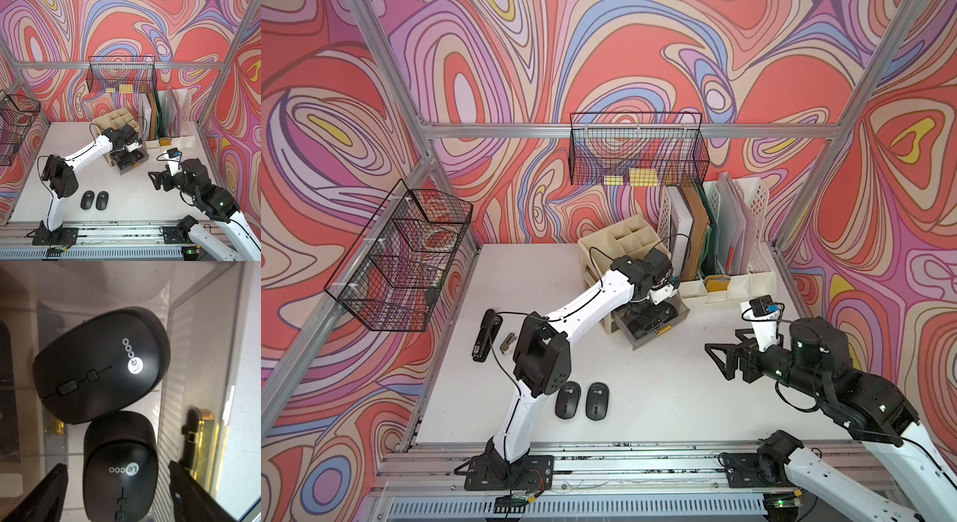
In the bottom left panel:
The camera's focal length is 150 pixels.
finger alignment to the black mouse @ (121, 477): 0.3 centimeters right; 1.1 centimeters down
